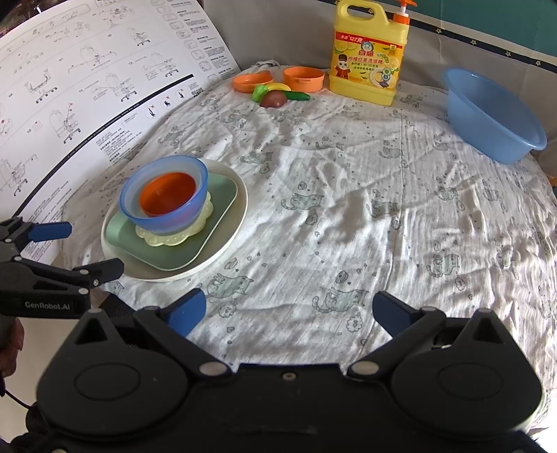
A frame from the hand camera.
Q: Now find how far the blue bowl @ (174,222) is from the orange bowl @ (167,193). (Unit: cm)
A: Approx. 5.1cm
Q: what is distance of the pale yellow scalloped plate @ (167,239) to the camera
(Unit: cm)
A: Approx. 25.6cm
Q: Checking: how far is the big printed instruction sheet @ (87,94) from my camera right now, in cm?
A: Approx. 35.1cm
